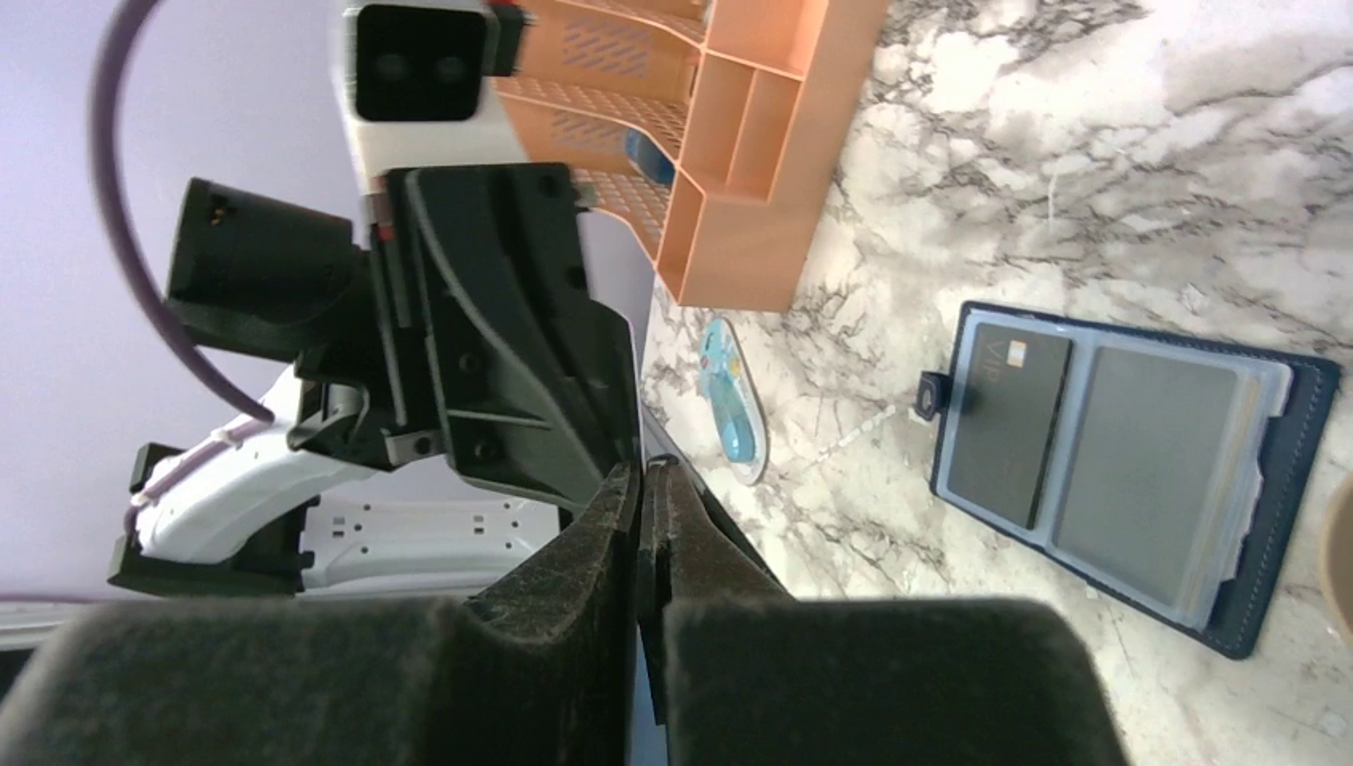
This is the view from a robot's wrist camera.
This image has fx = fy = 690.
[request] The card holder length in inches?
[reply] 6.5 inches.
